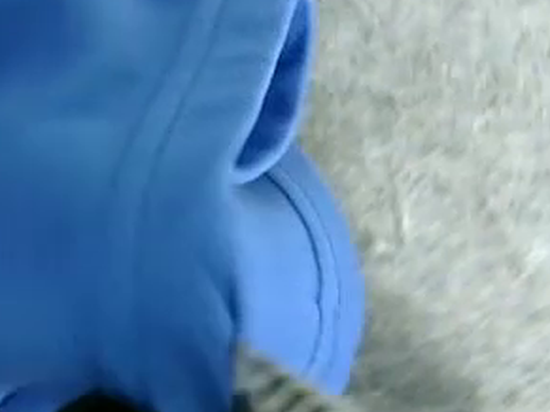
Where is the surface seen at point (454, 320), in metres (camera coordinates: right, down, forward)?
(0.059, 0.038, 0.283)

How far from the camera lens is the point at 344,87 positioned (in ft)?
0.910

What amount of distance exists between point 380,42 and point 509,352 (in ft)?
0.362

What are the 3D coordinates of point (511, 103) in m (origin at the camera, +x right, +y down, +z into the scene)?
(0.077, -0.034, 0.288)

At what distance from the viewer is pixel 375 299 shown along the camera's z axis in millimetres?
278

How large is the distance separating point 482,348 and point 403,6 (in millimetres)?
115

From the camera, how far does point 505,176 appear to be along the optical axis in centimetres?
28.7

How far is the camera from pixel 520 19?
0.947 feet

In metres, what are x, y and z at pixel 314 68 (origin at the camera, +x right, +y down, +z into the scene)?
(0.013, -0.044, 0.275)

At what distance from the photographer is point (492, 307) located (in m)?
0.285

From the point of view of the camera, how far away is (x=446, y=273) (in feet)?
0.928

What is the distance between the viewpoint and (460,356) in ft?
0.929

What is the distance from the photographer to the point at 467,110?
285mm

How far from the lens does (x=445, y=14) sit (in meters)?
0.284
